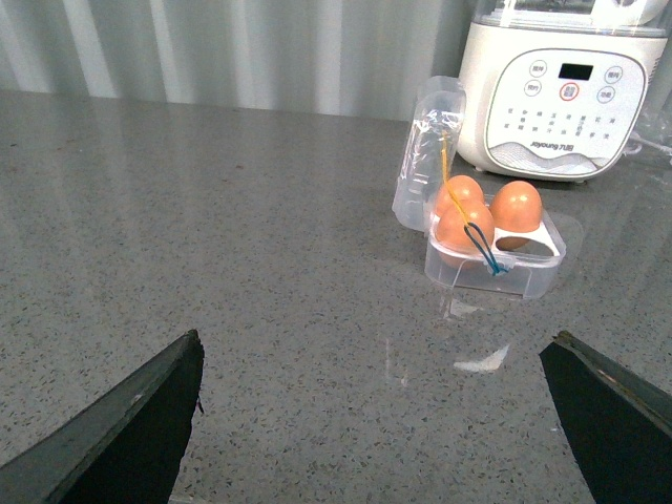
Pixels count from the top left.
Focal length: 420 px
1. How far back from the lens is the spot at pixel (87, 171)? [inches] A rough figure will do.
19 in, roughly.
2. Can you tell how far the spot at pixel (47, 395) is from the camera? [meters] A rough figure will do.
The camera is 0.22 m from the spot at pixel (47, 395).
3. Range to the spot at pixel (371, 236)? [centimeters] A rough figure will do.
The camera is 38 cm from the spot at pixel (371, 236).
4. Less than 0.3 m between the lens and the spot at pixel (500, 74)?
Nope.
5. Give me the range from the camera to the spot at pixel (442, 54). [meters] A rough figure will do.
Roughly 0.69 m from the viewpoint.
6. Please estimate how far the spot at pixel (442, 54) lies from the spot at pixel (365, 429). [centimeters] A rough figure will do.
They're about 66 cm apart.
